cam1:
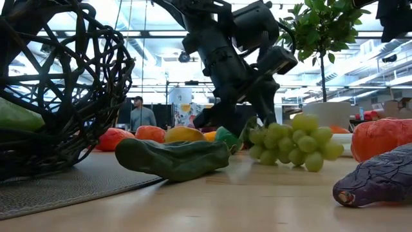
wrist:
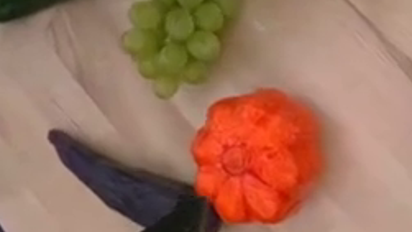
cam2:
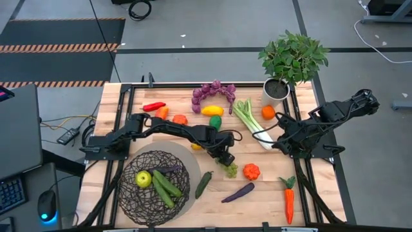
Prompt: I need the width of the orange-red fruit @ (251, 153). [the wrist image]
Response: Roughly 0.075 m.

